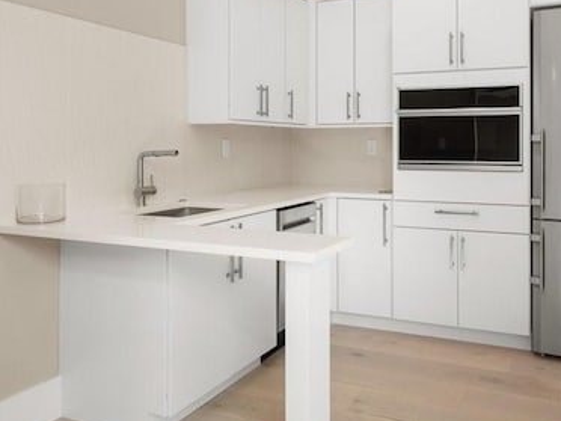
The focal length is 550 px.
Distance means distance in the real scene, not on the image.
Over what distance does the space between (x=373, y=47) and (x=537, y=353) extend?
7.29 ft

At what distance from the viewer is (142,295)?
228 centimetres

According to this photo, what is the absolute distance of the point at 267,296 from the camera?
2912 mm

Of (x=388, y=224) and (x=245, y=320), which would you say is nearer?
(x=245, y=320)

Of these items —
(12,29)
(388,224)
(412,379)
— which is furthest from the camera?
(388,224)

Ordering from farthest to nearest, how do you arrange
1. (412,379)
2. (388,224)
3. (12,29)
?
1. (388,224)
2. (412,379)
3. (12,29)

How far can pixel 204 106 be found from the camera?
10.6 ft

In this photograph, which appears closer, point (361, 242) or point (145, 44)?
point (145, 44)

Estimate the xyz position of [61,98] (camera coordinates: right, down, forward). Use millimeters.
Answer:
(-938, -488, 2537)

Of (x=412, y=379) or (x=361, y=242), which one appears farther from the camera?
(x=361, y=242)

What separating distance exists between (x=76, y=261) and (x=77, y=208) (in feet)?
0.94

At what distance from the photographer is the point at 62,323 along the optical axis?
2572 millimetres

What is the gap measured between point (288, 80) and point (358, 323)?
1.70 m

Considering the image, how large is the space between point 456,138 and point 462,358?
1.27m

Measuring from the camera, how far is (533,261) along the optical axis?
2.96m

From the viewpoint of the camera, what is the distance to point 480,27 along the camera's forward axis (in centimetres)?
301

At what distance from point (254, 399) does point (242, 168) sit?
167cm

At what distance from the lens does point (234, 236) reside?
1.82 metres

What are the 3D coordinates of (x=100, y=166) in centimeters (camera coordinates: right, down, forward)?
(-84, -21, 274)

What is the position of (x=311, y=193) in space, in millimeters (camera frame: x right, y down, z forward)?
(207, -107, 3503)

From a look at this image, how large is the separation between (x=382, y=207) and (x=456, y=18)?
1.22m

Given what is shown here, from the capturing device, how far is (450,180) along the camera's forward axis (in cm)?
317

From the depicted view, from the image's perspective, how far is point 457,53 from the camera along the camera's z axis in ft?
10.1
